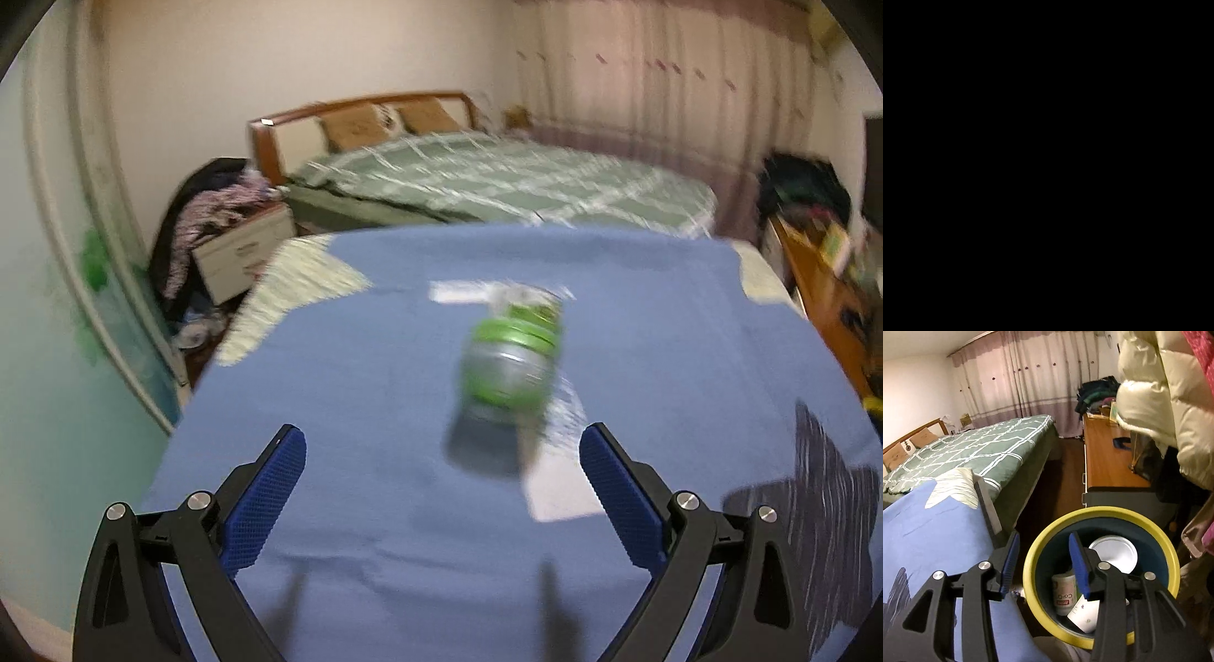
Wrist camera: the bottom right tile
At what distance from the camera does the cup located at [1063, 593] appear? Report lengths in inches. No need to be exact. ~10 in
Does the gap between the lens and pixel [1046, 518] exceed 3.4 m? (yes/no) No
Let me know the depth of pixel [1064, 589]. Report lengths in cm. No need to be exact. ~25 cm
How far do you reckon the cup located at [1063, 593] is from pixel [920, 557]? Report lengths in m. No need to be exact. ~0.25 m
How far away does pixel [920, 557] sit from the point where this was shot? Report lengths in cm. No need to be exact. ~17 cm
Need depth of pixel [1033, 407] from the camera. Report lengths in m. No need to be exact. ~2.54 m
